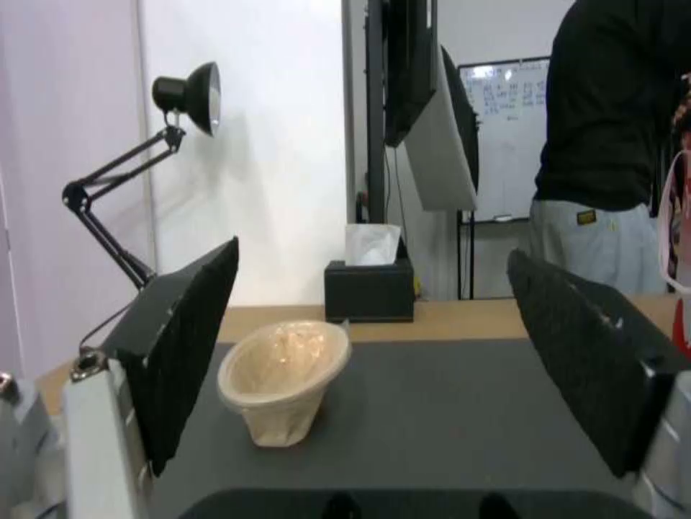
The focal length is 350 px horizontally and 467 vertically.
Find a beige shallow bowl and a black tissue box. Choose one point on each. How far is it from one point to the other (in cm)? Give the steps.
Beige shallow bowl: at (277, 373), depth ≈ 49.3 cm
Black tissue box: at (360, 294), depth ≈ 78.1 cm
Gap in the image plane ≈ 14.6 cm
Depth gap = 78.1 - 49.3 = 28.8 cm
Distance = √(gap in the image plane² + depth gap²) = √(14.6² + 28.8²) = 32.3 cm
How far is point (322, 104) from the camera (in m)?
0.896
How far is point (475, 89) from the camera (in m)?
2.672
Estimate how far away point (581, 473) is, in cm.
33.0
